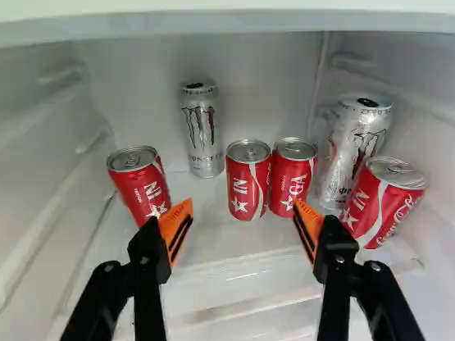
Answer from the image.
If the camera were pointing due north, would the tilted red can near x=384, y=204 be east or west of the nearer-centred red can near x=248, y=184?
east
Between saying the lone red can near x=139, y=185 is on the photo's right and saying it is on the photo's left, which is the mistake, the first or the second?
the first
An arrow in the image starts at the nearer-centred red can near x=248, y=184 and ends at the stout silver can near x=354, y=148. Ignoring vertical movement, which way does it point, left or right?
right
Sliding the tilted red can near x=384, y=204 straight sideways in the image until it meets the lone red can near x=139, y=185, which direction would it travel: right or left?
left
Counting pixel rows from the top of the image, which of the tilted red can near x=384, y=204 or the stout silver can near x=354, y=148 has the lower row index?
the stout silver can
